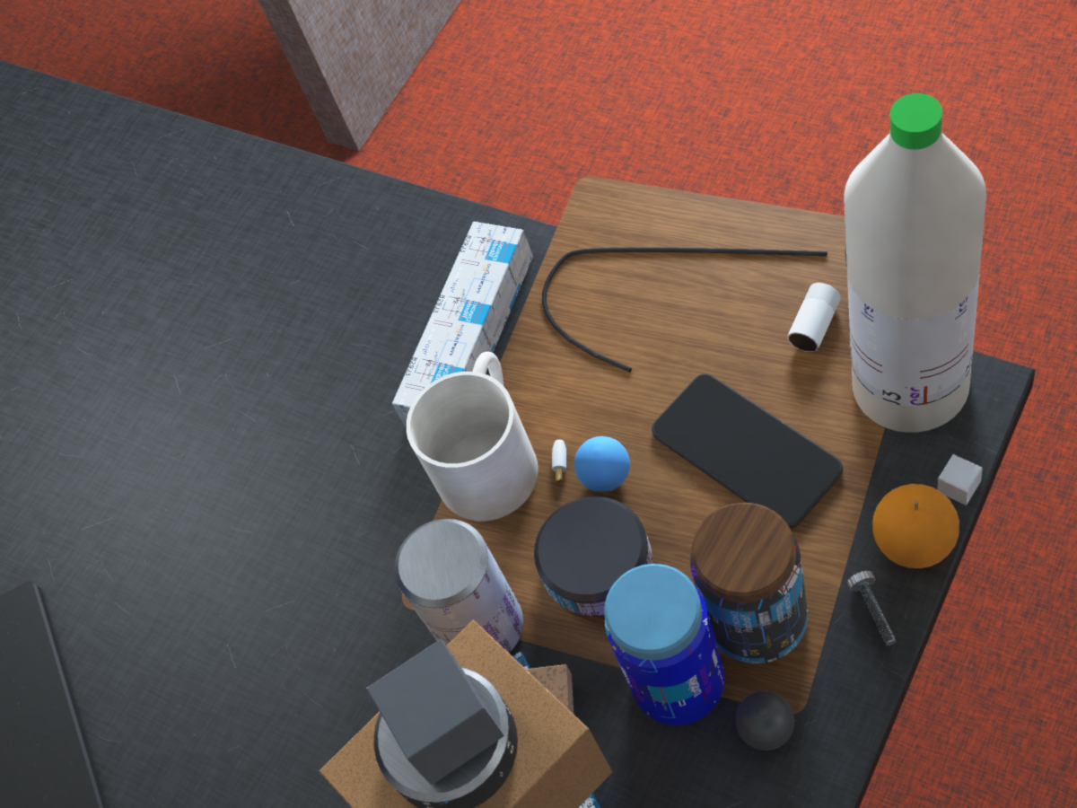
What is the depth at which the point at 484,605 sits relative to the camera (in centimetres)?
100.6

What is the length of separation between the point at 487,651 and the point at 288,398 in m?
0.38

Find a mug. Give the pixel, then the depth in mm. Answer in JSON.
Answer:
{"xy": [467, 433], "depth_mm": 1177}

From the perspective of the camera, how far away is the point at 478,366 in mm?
1122

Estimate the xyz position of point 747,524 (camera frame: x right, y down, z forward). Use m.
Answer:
(0.137, 0.079, 0.962)

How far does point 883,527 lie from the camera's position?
3.362 feet

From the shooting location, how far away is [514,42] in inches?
94.78

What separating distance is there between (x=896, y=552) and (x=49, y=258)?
83.4 centimetres

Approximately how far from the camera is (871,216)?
0.92 metres

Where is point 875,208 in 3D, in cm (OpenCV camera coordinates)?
(21.0, -12.2, 91.1)

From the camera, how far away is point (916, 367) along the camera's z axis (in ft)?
3.37

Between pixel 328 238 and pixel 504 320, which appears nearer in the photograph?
pixel 504 320

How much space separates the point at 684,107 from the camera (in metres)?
2.26

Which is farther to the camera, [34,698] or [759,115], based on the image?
[759,115]

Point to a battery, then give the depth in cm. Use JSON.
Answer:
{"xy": [814, 317], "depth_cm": 114.6}

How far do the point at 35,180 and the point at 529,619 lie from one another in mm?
710

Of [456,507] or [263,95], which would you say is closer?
[456,507]

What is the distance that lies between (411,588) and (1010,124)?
1.47 m

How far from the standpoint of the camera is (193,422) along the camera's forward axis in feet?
4.10
